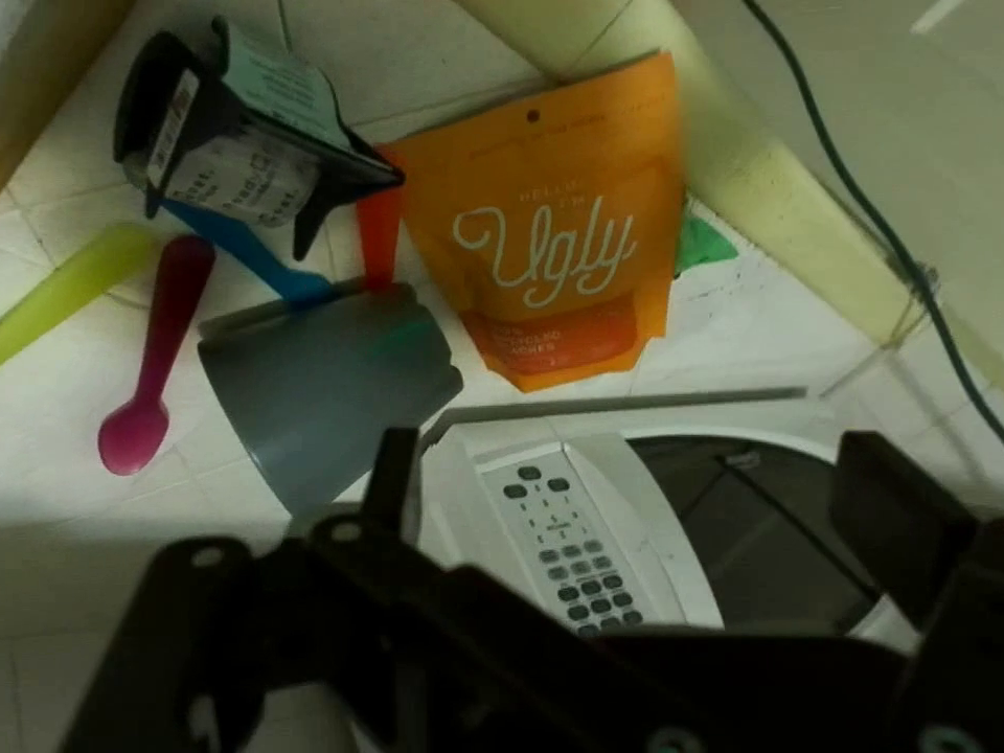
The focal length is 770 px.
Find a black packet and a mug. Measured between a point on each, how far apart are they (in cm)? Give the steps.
Black packet: at (244, 156), depth ≈ 24.4 cm
Mug: at (322, 392), depth ≈ 32.4 cm
Difference in the image plane ≈ 7.7 cm
Depth difference = 32.4 - 24.4 = 8.0 cm
Total distance = √(difference in the image plane² + depth difference²) = √(7.7² + 8.0²) = 11.1 cm
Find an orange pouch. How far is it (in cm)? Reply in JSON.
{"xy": [553, 229], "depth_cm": 37.3}
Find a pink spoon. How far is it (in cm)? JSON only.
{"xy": [155, 360], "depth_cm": 35.0}
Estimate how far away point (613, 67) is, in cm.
33.4
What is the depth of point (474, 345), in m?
0.472
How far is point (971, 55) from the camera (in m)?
0.902
